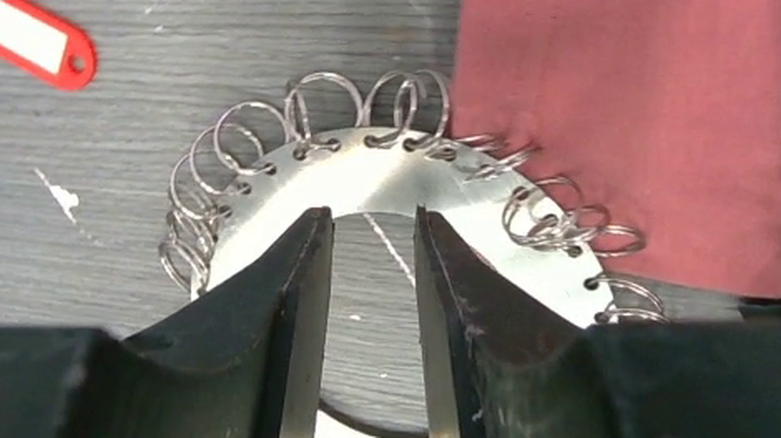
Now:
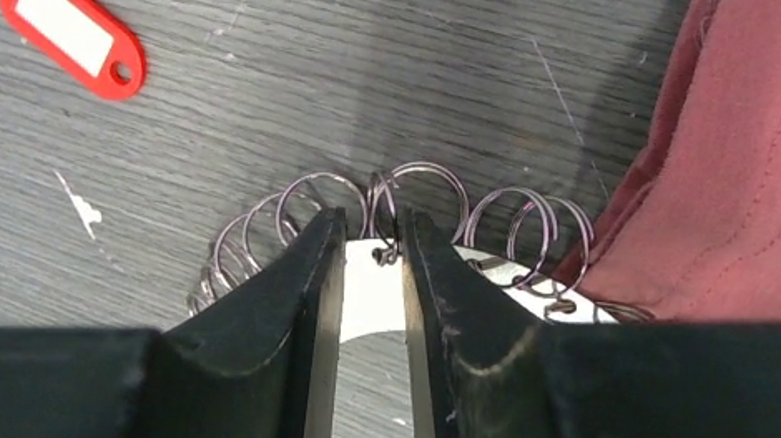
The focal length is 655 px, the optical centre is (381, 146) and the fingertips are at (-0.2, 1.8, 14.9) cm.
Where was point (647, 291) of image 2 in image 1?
[497, 115]
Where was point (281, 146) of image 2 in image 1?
[211, 93]
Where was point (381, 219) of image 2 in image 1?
[297, 124]
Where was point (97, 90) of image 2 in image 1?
[59, 85]
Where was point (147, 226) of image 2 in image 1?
[117, 196]
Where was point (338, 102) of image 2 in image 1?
[246, 43]
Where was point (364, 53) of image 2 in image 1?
out of view
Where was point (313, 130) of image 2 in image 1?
[233, 72]
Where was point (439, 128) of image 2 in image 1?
[325, 43]
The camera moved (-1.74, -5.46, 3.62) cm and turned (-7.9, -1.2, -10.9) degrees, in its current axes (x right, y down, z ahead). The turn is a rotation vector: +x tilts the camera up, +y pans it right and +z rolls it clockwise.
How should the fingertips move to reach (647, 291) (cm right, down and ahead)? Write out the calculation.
Same point in image 1: (497, 115)
Lens distortion: small
With the camera's turn undone = (497, 115) rotated by (7.9, 1.2, 10.9) degrees = (525, 48)
Parallax in y = 48 - 291 = -243 px
Pixels from centre = 48 - 146 = -98 px
Depth = (focal length * move down - pixels from centre * move ahead) / parallax = (655 * (-5.46) - (-98) * 3.62) / (-243) = (-3576.3 - (-354.76)) / (-243) = -3221.54 / (-243) = 13.3 cm
Right of the camera = (x - centre x) * depth / focal length = (647 - 381) * 13.3 / 655 = 5.4 cm
Down from the camera = (y - centre y) * depth / focal length = (291 - 146) * 13.3 / 655 = 2.9 cm
Offset = (right, down, depth) - fingertips = (5.4, 2.9, 13.3) - (-0.2, 1.8, 14.9) = (5.6, 1.1, -1.6) cm
Between the fingers? no
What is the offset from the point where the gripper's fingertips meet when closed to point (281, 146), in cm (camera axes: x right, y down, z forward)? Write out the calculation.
Same point in image 1: (211, 93)
Lens distortion: small
With the camera's turn undone = (211, 93) rotated by (7.9, 1.2, 10.9) degrees = (244, -29)
Parallax in y = -29 - 146 = -175 px
Pixels from centre = -29 - 146 = -175 px
Depth = (focal length * move down - pixels from centre * move ahead) / parallax = (655 * (-5.46) - (-175) * 3.62) / (-175) = (-3576.3 - (-633.5)) / (-175) = -2942.8 / (-175) = 16.8 cm
Right of the camera = (x - centre x) * depth / focal length = (281 - 381) * 16.8 / 655 = -2.6 cm
Down from the camera = (y - centre y) * depth / focal length = (146 - 146) * 16.8 / 655 = 0.0 cm
Offset = (right, down, depth) - fingertips = (-2.6, 0.0, 16.8) - (-0.2, 1.8, 14.9) = (-2.4, -1.8, 1.9) cm
Between the fingers? no
